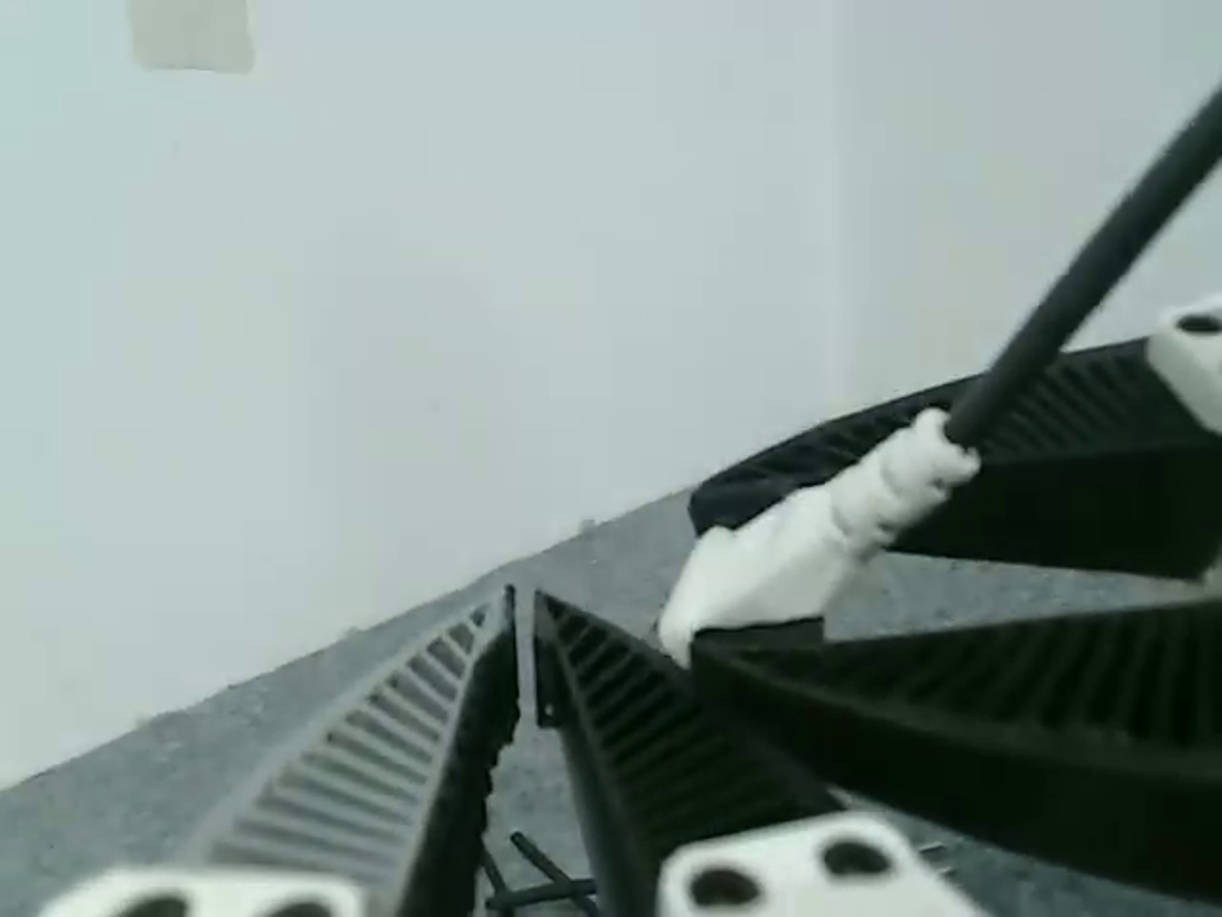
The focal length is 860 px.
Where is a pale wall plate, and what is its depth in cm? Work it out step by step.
Location: (193, 31)
Endpoints: (130, 37), (252, 37)
Size in the image = 252 - 130 = 122 px
Real size ≈ 5.8 cm
Distance from the camera = focal length · real size / size in the image = 860 · 5.8 / 122 = 40.9 cm
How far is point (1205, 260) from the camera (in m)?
0.561
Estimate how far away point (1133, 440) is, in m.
0.103
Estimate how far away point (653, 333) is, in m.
0.671
